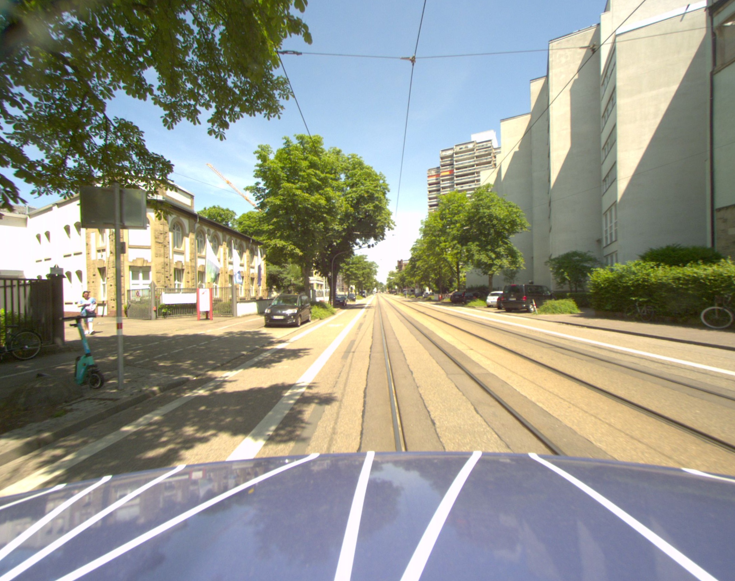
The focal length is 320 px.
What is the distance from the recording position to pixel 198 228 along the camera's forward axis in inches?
1036

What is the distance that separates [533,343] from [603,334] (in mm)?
3935

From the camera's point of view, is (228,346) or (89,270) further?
(89,270)

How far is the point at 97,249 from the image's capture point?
21.8 m

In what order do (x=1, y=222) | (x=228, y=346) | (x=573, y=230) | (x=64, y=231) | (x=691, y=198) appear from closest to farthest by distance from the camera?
(x=1, y=222) → (x=228, y=346) → (x=691, y=198) → (x=64, y=231) → (x=573, y=230)

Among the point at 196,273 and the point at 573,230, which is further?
the point at 573,230

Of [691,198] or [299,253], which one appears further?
[691,198]

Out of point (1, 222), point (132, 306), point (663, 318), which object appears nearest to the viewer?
point (1, 222)

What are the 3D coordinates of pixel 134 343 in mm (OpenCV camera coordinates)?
(-8116, 1838, 11073)

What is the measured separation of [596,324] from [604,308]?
3209mm

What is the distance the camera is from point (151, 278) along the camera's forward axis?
21.6 meters

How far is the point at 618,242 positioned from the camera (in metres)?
22.9

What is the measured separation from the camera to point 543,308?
1969 centimetres

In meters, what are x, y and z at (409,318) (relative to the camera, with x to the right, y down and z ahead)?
(2.48, 1.67, 18.63)

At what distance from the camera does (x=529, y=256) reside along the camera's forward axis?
141 feet

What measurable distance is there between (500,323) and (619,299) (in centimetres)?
557

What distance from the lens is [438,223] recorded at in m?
42.4

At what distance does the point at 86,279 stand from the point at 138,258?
17.3ft

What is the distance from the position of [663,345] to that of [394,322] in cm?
1036

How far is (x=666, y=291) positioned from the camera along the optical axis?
39.9 feet

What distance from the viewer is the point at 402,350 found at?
28.1 feet

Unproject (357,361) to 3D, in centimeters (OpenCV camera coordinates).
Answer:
(-25, 174, 771)

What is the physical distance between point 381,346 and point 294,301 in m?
8.19
